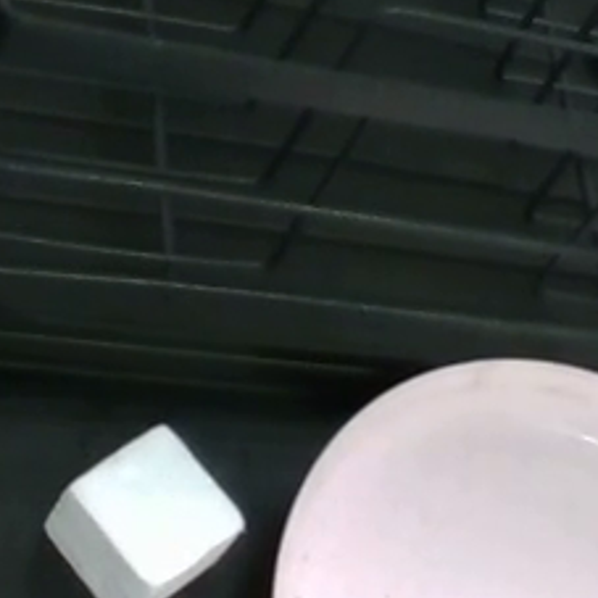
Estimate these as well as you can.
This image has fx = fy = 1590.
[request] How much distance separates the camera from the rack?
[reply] Depth: 518 millimeters.
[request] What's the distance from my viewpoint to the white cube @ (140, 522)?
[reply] About 404 millimeters.
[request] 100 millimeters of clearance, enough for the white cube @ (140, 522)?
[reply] Yep
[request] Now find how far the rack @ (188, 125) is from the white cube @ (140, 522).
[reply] Straight line: 161 millimeters.
